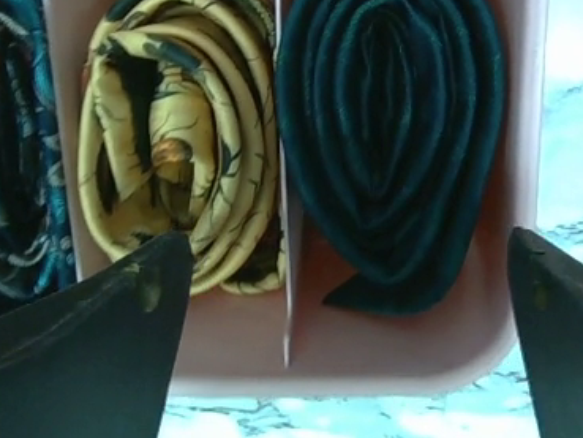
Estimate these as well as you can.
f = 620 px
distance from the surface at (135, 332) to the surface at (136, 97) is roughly 2.9 inches
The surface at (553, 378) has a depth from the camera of 4.3 inches.
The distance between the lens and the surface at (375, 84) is 6.1 inches.
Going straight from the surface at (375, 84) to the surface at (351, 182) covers 1.0 inches.
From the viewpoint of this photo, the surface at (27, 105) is 7.1 inches away.
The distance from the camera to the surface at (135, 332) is 4.7 inches.
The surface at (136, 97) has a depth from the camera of 6.6 inches.
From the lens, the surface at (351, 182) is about 6.3 inches away.
